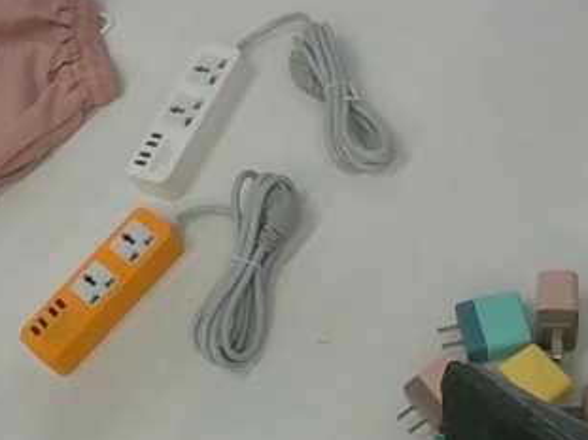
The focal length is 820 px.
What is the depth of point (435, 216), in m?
0.66
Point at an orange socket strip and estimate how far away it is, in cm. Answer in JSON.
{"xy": [129, 263], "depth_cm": 70.0}
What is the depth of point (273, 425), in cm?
62.2
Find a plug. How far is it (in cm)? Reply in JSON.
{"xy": [558, 282], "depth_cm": 55.8}
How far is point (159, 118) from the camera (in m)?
0.77
